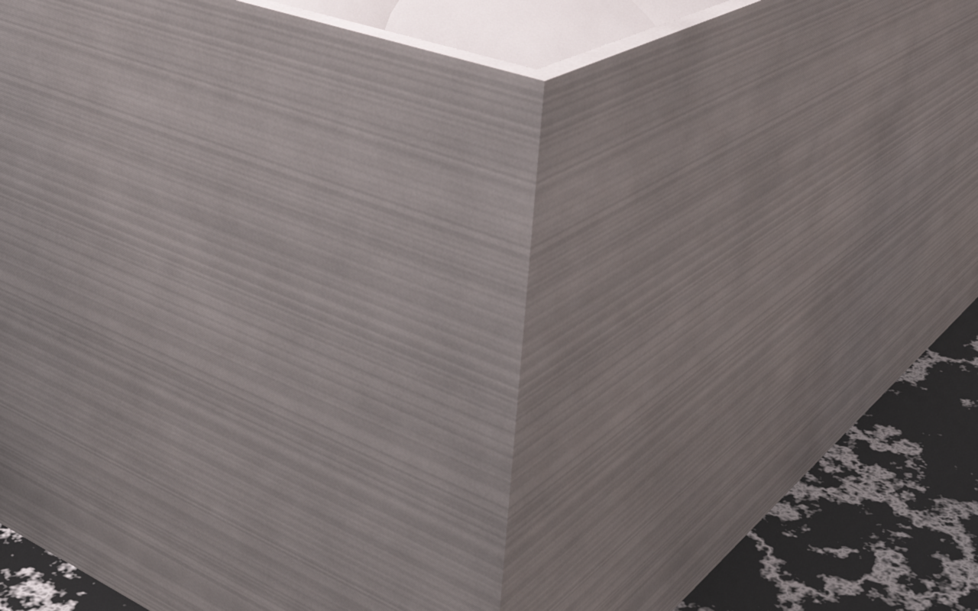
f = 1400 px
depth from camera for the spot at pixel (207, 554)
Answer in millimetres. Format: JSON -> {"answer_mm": 449}
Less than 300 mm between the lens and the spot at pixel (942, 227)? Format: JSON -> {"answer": false}
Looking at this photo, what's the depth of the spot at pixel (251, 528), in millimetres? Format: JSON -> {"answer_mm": 431}
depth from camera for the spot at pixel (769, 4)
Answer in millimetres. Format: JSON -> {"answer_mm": 406}
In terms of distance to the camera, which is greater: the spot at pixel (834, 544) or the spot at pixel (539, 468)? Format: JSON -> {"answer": "spot at pixel (834, 544)"}
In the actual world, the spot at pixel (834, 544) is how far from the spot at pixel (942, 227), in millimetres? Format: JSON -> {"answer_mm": 187}
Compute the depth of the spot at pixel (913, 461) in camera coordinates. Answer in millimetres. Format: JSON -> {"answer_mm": 601}
